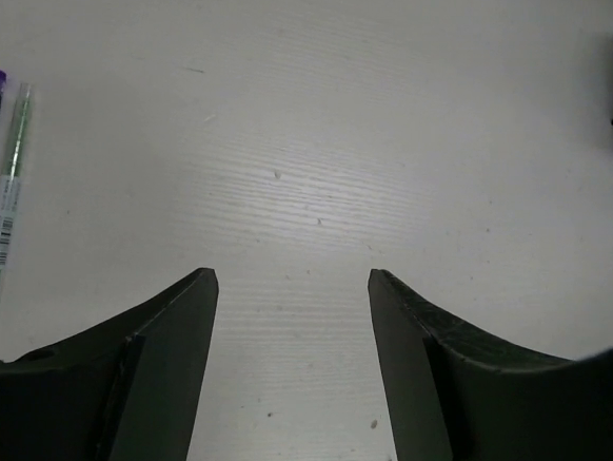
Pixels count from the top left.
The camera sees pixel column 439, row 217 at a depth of 30 cm.
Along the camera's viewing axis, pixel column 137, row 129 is 24 cm out.
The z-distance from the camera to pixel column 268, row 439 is 24 cm.
